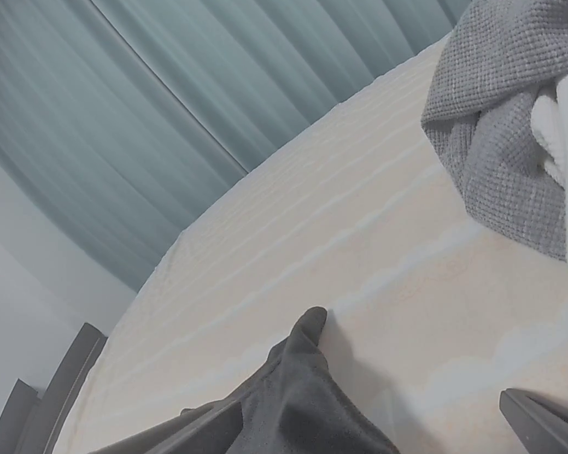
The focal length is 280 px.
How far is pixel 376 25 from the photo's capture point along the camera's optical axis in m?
1.021

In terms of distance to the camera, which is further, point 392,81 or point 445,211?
point 392,81

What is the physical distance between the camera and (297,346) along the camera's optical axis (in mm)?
130

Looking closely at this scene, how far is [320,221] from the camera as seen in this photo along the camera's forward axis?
283 mm

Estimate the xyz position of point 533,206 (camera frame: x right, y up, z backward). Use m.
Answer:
(0.099, 0.011, -0.086)

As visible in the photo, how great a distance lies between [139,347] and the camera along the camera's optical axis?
1.652 ft

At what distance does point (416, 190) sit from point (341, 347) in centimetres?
12.8

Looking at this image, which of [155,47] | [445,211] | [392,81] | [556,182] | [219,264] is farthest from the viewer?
[155,47]

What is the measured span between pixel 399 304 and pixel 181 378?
0.791ft

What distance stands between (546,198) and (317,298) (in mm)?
149

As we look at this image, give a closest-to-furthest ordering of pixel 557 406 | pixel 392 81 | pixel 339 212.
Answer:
pixel 557 406 → pixel 339 212 → pixel 392 81

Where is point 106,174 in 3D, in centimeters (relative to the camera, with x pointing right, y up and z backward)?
(-113.0, 34.3, -172.8)

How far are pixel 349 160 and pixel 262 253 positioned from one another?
16.3 centimetres

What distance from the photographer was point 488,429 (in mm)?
61

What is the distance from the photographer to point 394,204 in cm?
20.4

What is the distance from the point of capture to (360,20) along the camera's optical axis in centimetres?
102.8

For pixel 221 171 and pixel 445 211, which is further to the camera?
pixel 221 171

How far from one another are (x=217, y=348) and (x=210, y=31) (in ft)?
4.552

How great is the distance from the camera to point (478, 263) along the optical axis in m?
0.111

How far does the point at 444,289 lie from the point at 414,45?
1.295 metres

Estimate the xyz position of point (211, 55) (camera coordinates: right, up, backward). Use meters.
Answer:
(-0.364, 0.779, -1.245)

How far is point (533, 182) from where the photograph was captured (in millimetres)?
87

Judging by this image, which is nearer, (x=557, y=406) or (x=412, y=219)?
(x=557, y=406)
